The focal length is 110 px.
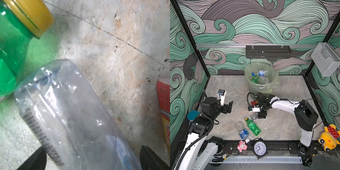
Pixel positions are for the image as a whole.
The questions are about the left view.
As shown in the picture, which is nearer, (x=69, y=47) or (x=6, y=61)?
(x=6, y=61)

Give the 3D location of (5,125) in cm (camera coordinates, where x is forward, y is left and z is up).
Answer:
(12.5, 8.5, -4.1)

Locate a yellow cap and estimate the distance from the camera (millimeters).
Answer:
[27,11], 76 millimeters

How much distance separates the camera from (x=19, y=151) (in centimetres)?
12.8

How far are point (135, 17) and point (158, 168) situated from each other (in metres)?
0.118

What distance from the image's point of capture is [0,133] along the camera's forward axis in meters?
0.126

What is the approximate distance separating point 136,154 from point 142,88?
0.236ft

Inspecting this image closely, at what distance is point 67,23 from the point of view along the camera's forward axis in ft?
0.367

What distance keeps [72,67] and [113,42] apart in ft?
0.153

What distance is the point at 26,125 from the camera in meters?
0.124

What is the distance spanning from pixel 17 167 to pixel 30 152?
0.077ft

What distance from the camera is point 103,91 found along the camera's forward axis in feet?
0.391

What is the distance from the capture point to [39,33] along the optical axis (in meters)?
0.085

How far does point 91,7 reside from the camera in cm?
10.9

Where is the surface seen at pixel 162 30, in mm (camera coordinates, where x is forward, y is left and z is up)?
(111, -77, 51)

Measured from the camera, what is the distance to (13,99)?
122mm

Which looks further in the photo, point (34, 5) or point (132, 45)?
point (132, 45)
